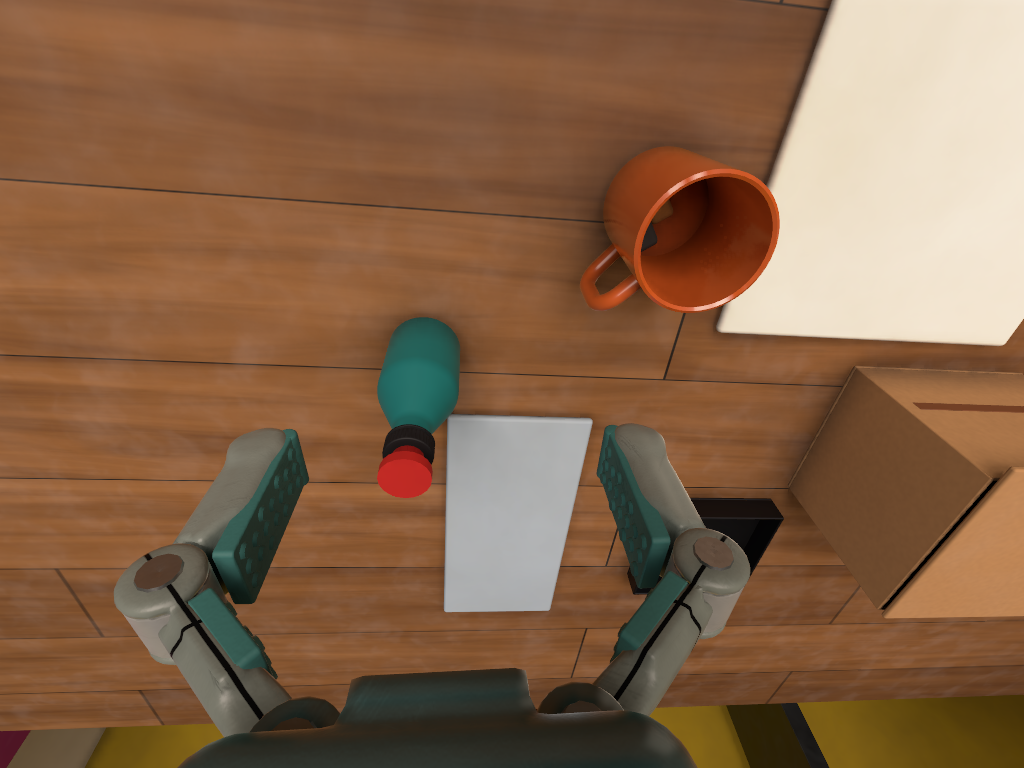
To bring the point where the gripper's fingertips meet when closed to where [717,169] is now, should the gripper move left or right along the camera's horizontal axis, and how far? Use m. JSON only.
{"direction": "right", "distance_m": 0.125}

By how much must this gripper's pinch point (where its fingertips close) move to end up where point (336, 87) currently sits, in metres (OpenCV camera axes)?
(-0.098, -0.205, 0.195)

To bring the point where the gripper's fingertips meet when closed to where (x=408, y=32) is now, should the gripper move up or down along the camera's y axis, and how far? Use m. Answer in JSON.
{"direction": "up", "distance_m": 0.230}

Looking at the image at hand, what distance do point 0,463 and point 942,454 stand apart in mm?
815

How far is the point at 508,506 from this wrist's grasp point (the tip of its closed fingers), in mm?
428

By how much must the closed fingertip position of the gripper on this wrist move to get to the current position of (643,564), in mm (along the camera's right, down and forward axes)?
(39, 19, -25)

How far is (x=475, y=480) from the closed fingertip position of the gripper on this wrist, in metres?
0.396

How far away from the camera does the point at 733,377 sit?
46.4cm

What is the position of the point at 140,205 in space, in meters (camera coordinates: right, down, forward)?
(-0.261, -0.125, 0.344)

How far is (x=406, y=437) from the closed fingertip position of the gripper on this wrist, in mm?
188

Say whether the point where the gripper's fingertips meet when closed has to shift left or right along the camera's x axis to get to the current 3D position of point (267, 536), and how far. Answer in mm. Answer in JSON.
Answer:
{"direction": "left", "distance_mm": 34}

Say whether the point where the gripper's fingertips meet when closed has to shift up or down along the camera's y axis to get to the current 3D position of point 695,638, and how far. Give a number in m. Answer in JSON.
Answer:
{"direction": "down", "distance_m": 0.025}

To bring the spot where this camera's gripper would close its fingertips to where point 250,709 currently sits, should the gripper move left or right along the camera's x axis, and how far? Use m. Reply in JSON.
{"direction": "left", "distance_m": 0.022}

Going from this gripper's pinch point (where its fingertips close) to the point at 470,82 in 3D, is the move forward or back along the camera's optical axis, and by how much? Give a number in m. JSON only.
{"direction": "forward", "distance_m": 0.198}

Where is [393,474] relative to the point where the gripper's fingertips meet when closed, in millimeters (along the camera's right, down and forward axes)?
(-56, 38, 170)

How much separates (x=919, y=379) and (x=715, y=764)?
161.6 centimetres

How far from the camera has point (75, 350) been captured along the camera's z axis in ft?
1.321

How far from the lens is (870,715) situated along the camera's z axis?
168.3cm

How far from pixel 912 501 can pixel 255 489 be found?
1.606 feet

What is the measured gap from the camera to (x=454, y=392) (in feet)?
1.174
